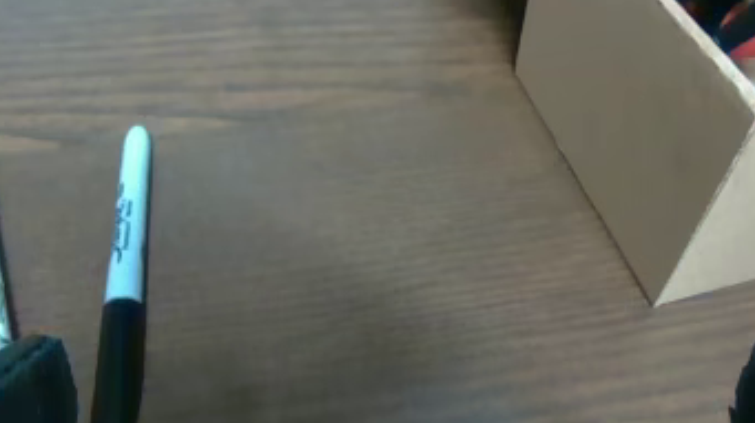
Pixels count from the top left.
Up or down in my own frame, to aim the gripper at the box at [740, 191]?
down
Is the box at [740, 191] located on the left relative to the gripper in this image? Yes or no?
No.
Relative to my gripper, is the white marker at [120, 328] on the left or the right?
left
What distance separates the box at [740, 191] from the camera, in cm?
22.1
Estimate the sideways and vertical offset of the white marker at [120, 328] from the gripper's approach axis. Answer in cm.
left 9.1, down 9.2
